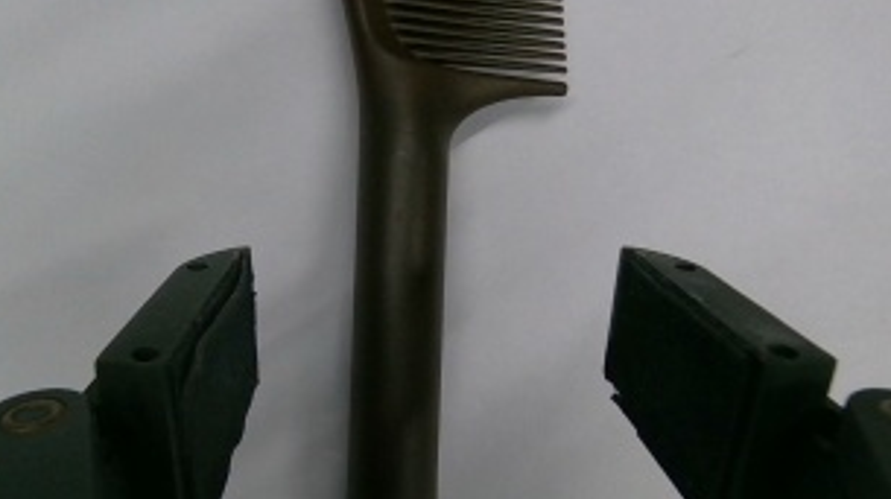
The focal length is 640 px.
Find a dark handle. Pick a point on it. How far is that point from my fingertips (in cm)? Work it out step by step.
Where the fingertips would meet: pixel (451, 306), depth ≈ 11.2 cm
Dark handle: pixel (404, 147), depth ≈ 12.8 cm
Ahead = object depth - fingertip depth = 12.8 - 11.2 = 1.6 cm
Right of the fingertips ≈ -0.8 cm
Down from the fingertips ≈ -3.2 cm
Distance = √(ahead² + right² + down²) = √(1.6² + (-0.8)² + (-3.2)²) = 3.7 cm
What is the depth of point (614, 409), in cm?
15.2
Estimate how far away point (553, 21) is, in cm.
14.1
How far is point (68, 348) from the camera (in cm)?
13.5
